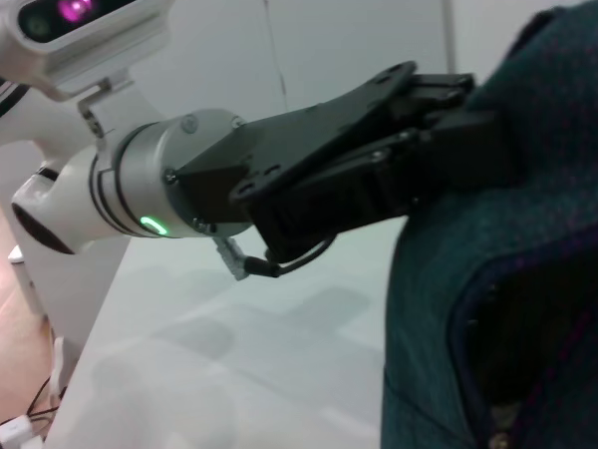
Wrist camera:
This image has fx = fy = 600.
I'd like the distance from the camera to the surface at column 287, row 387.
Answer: 358 millimetres
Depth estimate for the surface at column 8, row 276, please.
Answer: 2374 millimetres
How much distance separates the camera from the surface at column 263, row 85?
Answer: 1194 millimetres
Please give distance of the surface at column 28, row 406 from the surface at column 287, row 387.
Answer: 1445 millimetres
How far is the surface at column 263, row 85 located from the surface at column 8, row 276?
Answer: 1651 millimetres
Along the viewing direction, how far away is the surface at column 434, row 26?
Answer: 1122 millimetres
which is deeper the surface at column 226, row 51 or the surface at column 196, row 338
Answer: The surface at column 226, row 51
